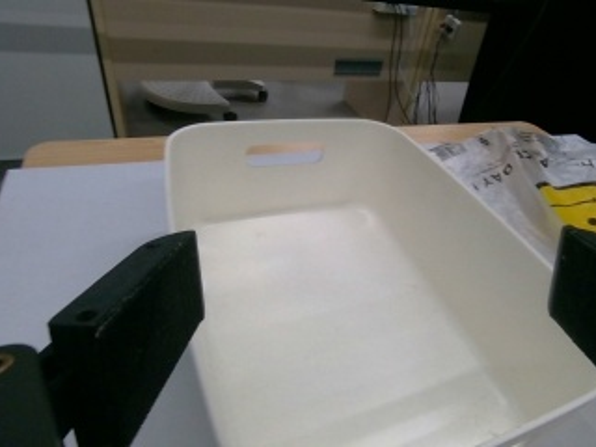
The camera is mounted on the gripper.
what is distance between pixel column 501, row 330 and pixel column 352, row 54
I need it in millimeters. Tell me briefly.
About 1487 mm, straight-line.
Find which of pixel column 429, row 416 and pixel column 174, row 149 lies farther from the camera. Tell me briefly.
My answer is pixel column 174, row 149.
What's the z-distance of pixel column 62, row 81 from the camera in millimeters? Tell me briefly.
It's roughly 1290 mm from the lens.
camera distance: pixel column 352, row 54 less than pixel column 501, row 267?
no
Looking at this photo, what's the depth of pixel column 429, row 114 in millimeters? Tell me briefly.
It's about 1817 mm away.
